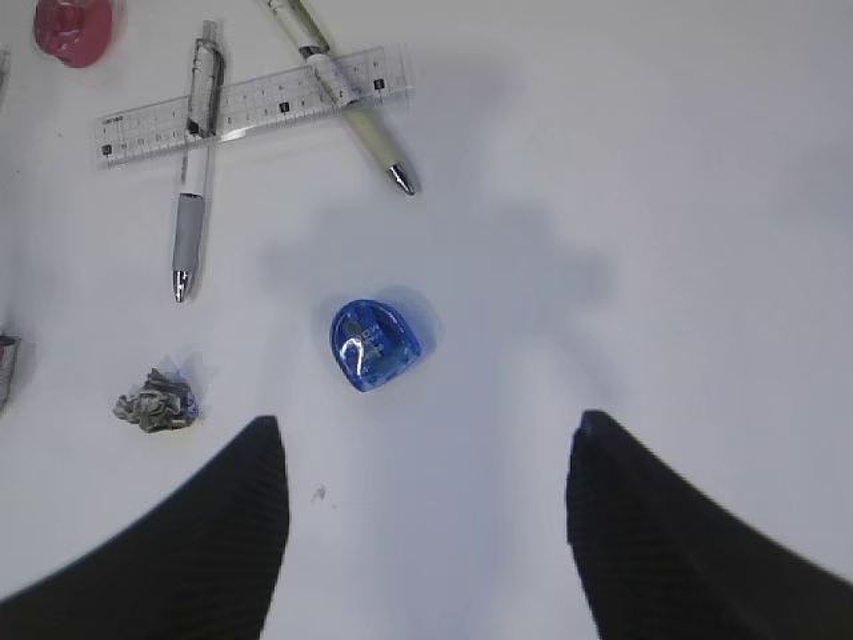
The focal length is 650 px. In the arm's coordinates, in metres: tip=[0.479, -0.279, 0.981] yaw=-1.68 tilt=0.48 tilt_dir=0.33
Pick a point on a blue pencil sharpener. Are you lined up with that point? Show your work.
Blue pencil sharpener: pixel (375, 346)
Where the gripper would land: (500, 349)
Offset right in the picture ≈ -0.057 m
Offset up in the picture ≈ 0.002 m
Picture right, in the arm's axes = (cos(yaw), sin(yaw)) = (cos(-1.68), sin(-1.68)) = (-0.109, -0.994)
Picture up, in the arm's axes = (-sin(yaw), cos(yaw)) = (0.994, -0.109)
Move = offset right * picture right + offset up * picture up = -0.057 * (-0.109, -0.994) + 0.002 * (0.994, -0.109) = (0.008, 0.056) m
New position = tip + move = (0.479, -0.279) + (0.008, 0.056) = (0.487, -0.223) m
Length of the move = sqrt(0.008^2 + 0.056^2) = 0.057 m
Lined up (within 0.02 m)? 0.057 >= 0.02, so no
